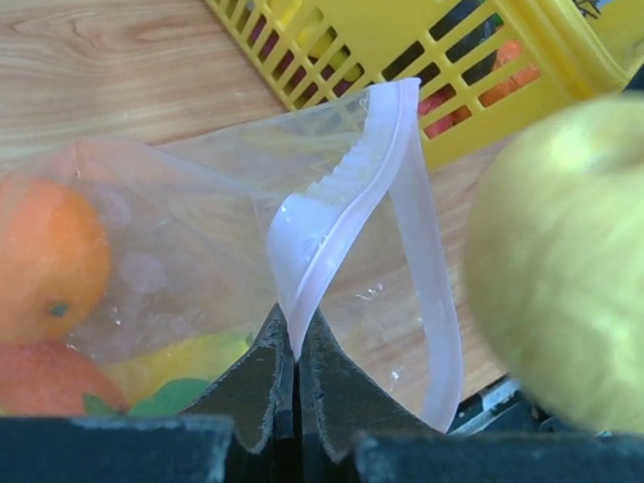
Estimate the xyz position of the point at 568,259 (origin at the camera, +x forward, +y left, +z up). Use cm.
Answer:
(10.3, -4.5, -0.3)

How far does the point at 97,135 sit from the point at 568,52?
29.4 centimetres

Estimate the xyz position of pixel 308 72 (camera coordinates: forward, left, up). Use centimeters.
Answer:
(39.9, 1.0, 12.0)

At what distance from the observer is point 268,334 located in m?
0.12

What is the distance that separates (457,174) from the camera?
1.737 feet

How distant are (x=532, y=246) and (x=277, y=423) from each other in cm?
6.1

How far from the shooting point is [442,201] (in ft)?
1.67

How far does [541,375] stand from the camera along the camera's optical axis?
112mm

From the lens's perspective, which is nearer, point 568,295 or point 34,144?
point 568,295

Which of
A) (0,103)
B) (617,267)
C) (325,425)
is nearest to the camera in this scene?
(325,425)

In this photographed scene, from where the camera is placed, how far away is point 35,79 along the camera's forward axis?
37.2cm

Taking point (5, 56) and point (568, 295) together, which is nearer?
point (568, 295)

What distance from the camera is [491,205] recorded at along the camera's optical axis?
0.390ft

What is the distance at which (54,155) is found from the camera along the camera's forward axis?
351mm

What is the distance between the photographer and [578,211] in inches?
4.09

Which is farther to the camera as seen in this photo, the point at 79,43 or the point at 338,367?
the point at 79,43

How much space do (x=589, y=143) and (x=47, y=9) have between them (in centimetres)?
40.0

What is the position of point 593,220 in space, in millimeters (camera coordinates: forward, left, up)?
(102, -49, 4)

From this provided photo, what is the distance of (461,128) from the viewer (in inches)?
13.07

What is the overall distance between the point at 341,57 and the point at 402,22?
0.224ft

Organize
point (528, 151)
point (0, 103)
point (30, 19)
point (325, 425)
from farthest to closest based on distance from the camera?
point (30, 19), point (0, 103), point (528, 151), point (325, 425)

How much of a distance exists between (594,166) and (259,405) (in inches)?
3.09
